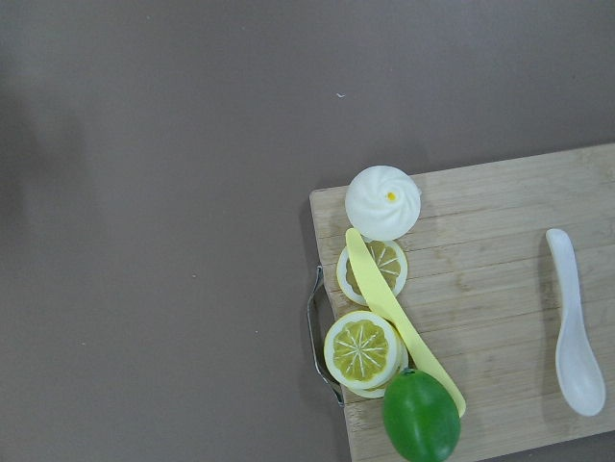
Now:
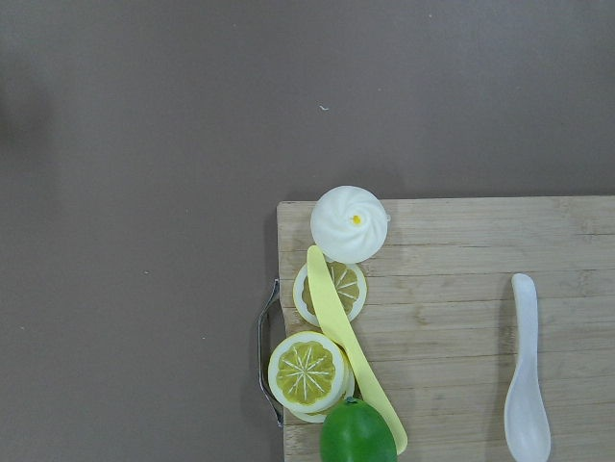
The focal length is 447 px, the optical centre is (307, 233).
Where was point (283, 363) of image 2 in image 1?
[338, 344]
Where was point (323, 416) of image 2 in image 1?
[382, 390]
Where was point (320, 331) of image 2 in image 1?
[368, 309]
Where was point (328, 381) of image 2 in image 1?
[382, 356]
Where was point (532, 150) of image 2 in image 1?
[548, 108]
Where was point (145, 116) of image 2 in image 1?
[171, 127]
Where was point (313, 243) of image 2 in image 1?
[350, 225]
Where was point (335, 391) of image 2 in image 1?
[391, 364]
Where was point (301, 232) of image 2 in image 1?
[336, 217]
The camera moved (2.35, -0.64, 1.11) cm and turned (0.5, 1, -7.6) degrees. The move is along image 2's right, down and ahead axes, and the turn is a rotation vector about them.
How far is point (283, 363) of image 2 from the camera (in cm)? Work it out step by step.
Same point in image 1: (338, 344)
Lens distortion: small
With the camera's turn undone = (338, 344) rotated by (-0.5, -1, 7.6) degrees = (315, 351)
Shift in x = 315 − 283 = 32 px
Pixels from centre = 315 − 307 = 8 px
Depth = (focal length × move right − pixels from centre × move ahead) / shift = (447 × 2.35 − 8 × 1.11) / 32 = (1050.45 − 8.88) / 32 = 1041.57 / 32 = 32.5 cm
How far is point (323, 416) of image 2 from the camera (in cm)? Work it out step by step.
Same point in image 1: (382, 390)
Lens distortion: small
With the camera's turn undone = (382, 390) rotated by (-0.5, -1, 7.6) degrees = (353, 402)
Shift in x = 353 − 323 = 30 px
Pixels from centre = 353 − 307 = 46 px
Depth = (focal length × move right − pixels from centre × move ahead) / shift = (447 × 2.35 − 46 × 1.11) / 30 = (1050.45 − 51.06) / 30 = 999.39 / 30 = 33.3 cm
